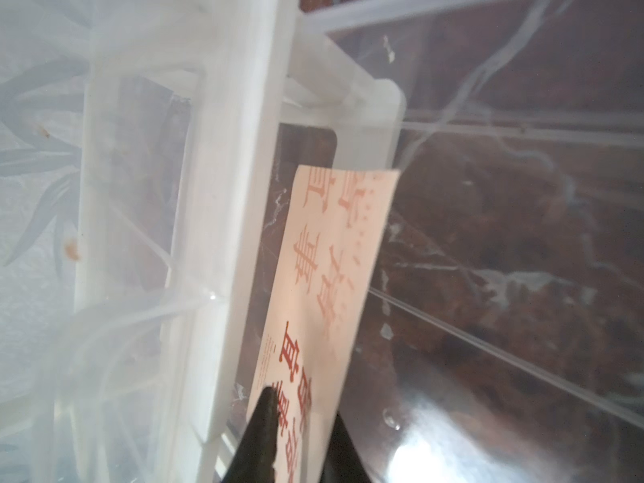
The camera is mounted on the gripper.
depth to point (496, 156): 9.8 cm
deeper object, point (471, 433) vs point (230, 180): point (471, 433)
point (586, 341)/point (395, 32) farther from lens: point (395, 32)
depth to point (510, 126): 9.6 cm
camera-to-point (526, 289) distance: 9.3 cm
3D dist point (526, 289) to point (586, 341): 1.8 cm
